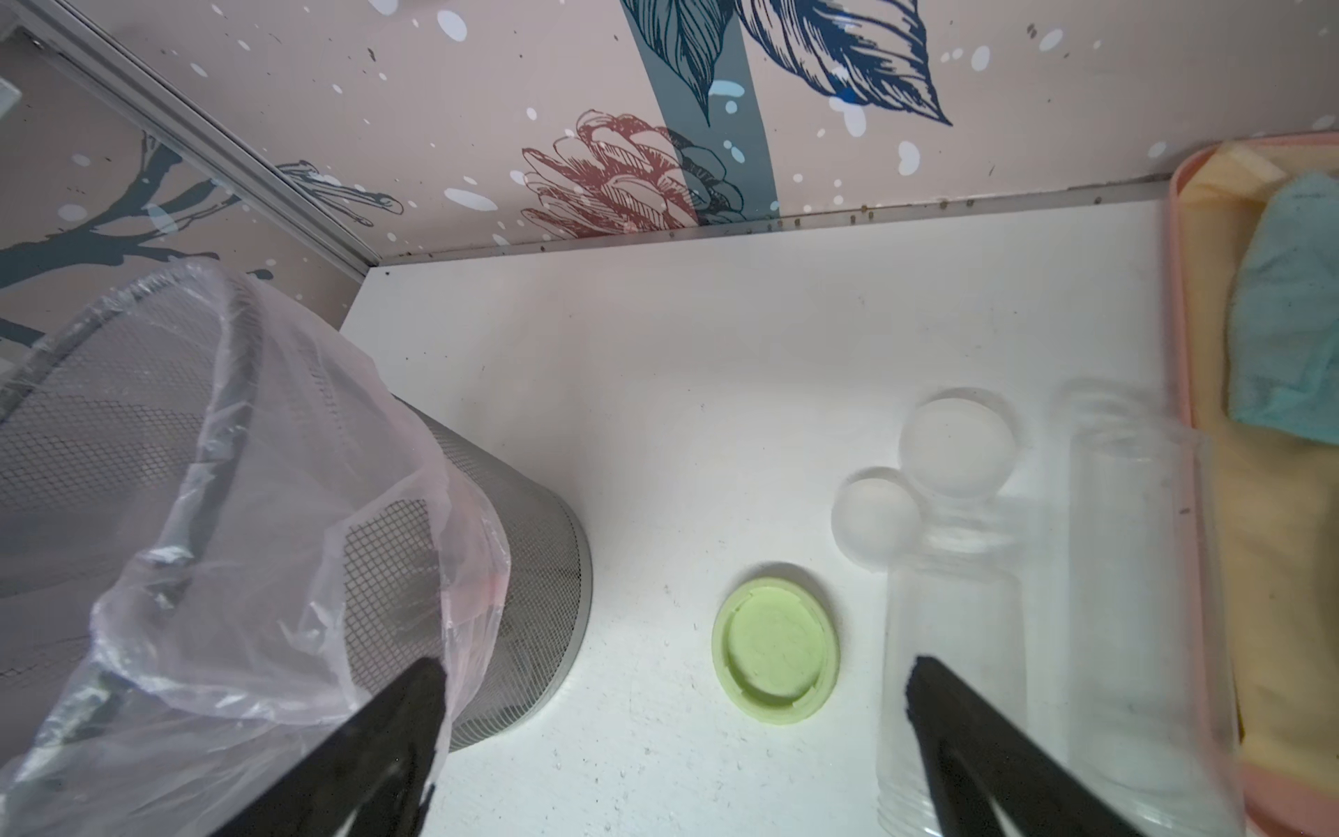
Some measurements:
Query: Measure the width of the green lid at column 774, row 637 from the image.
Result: 7.8 centimeters or so.
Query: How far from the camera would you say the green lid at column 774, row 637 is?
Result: The green lid at column 774, row 637 sits about 30.8 centimeters away.
